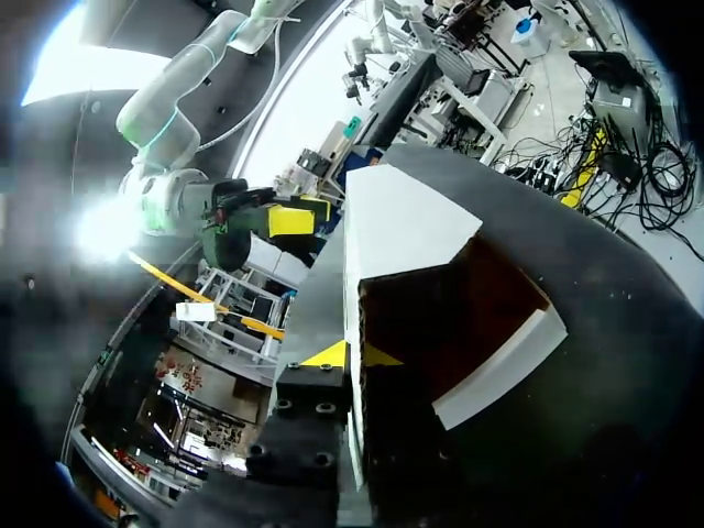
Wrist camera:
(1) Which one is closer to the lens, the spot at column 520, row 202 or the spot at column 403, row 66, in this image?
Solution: the spot at column 520, row 202
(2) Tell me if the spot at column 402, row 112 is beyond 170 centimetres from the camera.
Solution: no
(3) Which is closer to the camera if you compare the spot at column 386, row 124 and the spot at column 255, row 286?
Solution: the spot at column 386, row 124
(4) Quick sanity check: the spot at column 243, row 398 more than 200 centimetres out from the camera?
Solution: yes
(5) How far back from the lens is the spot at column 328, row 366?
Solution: 8.6 centimetres
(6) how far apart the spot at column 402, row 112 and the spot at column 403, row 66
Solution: 301.3 centimetres
